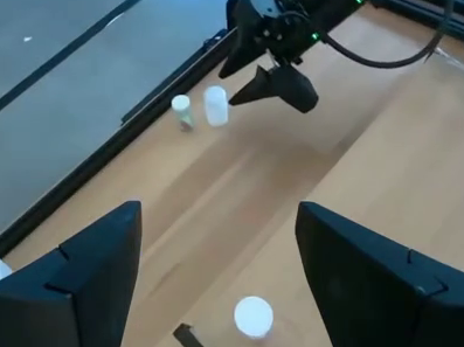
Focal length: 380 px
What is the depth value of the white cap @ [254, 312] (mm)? 259 mm
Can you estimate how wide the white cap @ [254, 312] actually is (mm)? 26 mm
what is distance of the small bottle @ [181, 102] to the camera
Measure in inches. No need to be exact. 22 in
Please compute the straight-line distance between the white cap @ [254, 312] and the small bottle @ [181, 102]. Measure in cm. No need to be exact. 35 cm
